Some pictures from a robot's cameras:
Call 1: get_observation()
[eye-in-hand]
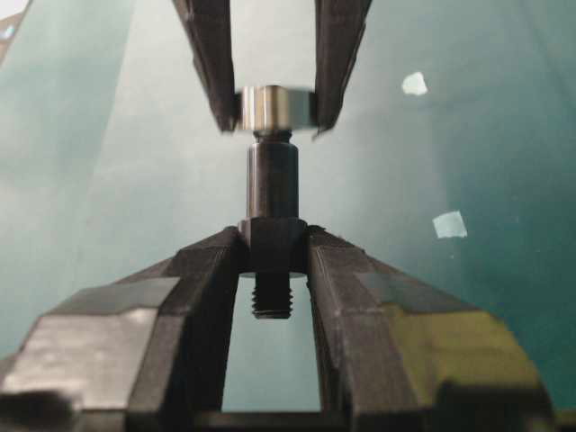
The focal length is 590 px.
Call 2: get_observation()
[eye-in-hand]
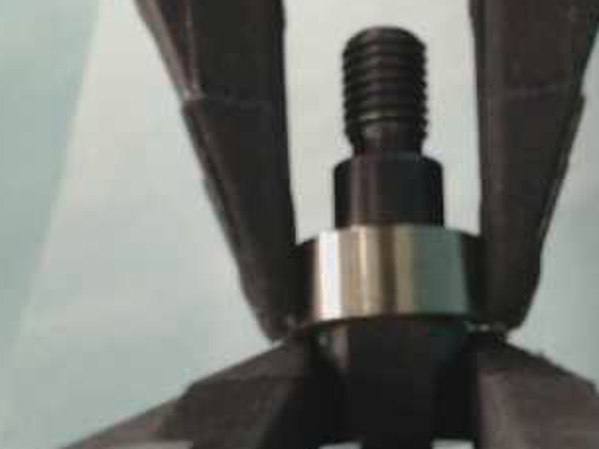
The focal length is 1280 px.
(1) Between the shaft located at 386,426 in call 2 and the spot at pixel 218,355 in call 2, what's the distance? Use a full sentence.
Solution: The straight-line distance between the shaft located at 386,426 in call 2 and the spot at pixel 218,355 in call 2 is 0.161 m.
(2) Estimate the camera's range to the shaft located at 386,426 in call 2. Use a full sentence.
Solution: From where the picture was taken, the shaft located at 386,426 in call 2 is about 0.157 m away.
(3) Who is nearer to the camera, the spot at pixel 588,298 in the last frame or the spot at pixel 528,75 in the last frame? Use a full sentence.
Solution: When the spot at pixel 588,298 in the last frame and the spot at pixel 528,75 in the last frame are compared by distance to the camera, the closer is the spot at pixel 528,75 in the last frame.
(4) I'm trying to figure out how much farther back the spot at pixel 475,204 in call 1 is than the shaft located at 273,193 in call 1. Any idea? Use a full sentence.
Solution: Taking the shaft located at 273,193 in call 1 as the reference, the spot at pixel 475,204 in call 1 is farther away by 0.078 m.
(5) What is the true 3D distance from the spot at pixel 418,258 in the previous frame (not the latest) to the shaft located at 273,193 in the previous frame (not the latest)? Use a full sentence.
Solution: The real-world distance between the spot at pixel 418,258 in the previous frame (not the latest) and the shaft located at 273,193 in the previous frame (not the latest) is approximately 0.095 m.
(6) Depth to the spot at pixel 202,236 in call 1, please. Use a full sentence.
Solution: The camera's distance to the spot at pixel 202,236 in call 1 comes out to 0.283 m.
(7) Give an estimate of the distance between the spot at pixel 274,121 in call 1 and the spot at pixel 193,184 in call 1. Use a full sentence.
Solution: Measured point to point, the spot at pixel 274,121 in call 1 and the spot at pixel 193,184 in call 1 are 0.148 m apart.
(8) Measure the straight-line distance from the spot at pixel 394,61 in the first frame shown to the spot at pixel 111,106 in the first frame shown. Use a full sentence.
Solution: Measured in 3D, the distance from the spot at pixel 394,61 in the first frame shown to the spot at pixel 111,106 in the first frame shown is 0.181 m.
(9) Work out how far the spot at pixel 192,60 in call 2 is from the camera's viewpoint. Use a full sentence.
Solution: The distance from the camera to the spot at pixel 192,60 in call 2 is 0.147 m.
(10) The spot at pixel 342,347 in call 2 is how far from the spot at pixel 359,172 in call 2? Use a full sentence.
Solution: The direct distance between the spot at pixel 359,172 in call 2 and the spot at pixel 342,347 in call 2 works out to 0.023 m.
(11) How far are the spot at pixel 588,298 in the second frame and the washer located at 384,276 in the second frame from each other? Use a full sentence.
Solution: The 3D distance between the spot at pixel 588,298 in the second frame and the washer located at 384,276 in the second frame comes to 0.134 m.
